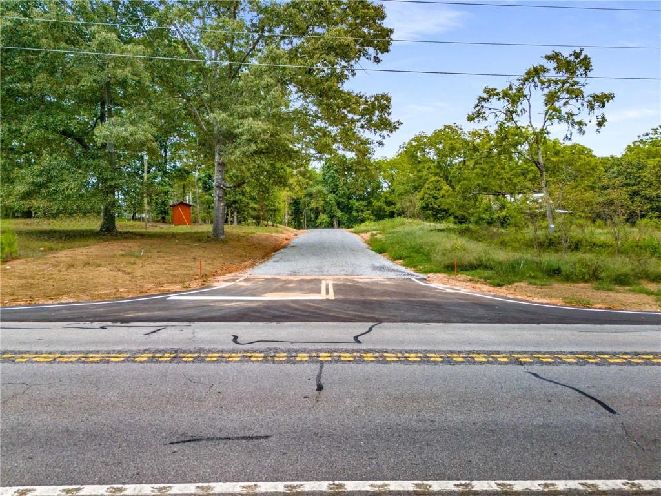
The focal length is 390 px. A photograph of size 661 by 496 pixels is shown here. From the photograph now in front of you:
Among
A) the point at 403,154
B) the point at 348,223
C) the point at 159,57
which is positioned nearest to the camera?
the point at 159,57

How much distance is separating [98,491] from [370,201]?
72.5m

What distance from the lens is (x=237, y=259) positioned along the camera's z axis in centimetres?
1947

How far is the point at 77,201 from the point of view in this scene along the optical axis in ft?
62.6

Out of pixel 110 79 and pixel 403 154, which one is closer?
pixel 110 79

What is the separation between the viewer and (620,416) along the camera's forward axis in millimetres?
3992

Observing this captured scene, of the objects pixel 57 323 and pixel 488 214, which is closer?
pixel 57 323

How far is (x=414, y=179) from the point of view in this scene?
177 feet

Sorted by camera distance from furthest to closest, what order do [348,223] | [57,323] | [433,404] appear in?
1. [348,223]
2. [57,323]
3. [433,404]

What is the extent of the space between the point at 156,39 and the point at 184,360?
71.6ft

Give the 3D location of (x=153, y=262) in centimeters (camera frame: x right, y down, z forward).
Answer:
(-736, 60, 1630)

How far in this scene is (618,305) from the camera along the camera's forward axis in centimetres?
1085

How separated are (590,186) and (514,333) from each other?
56.7ft

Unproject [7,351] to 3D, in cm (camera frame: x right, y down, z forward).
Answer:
(-489, 157, 594)

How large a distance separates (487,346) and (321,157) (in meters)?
19.6

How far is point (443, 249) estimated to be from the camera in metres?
19.2

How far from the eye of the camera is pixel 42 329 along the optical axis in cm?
745

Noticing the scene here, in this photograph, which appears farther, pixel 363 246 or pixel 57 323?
pixel 363 246

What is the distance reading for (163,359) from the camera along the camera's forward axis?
18.4ft

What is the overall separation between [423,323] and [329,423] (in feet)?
16.0

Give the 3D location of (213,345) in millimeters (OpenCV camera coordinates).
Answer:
(-1884, 1571, 6344)

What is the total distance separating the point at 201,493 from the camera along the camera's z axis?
9.18 feet

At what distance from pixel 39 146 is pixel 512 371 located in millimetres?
24651
